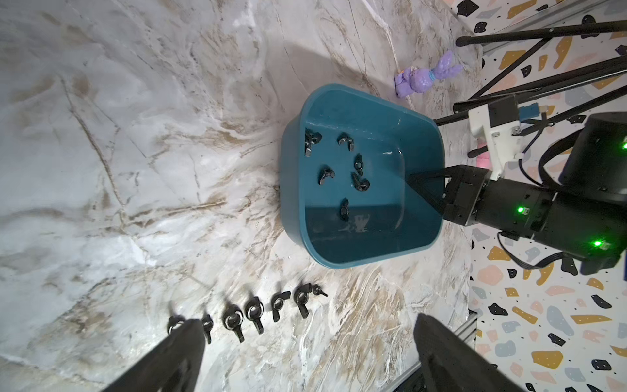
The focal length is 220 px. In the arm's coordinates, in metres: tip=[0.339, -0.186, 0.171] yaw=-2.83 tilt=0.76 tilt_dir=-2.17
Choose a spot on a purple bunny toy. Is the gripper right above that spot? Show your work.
Purple bunny toy: pixel (424, 76)
Going straight down, the gripper lands at: (216, 253)
Error right in the picture ≈ 0.285 m
Error up in the picture ≈ 0.221 m
Picture right, in the arm's axes = (cos(yaw), sin(yaw)) = (cos(-2.83), sin(-2.83)) = (-0.952, -0.307)
Picture up, in the arm's axes = (-sin(yaw), cos(yaw)) = (0.307, -0.952)
Move = error right × picture right + error up × picture up = 0.285 × (-0.952, -0.307) + 0.221 × (0.307, -0.952) = (-0.203, -0.298) m
Target = tip + move = (0.339, -0.186) + (-0.203, -0.298) = (0.136, -0.484) m
Distance to move = √((-0.203)² + (-0.298)²) = 0.361 m
Lined up (within 0.02 m)? 0.361 ≥ 0.02, so no
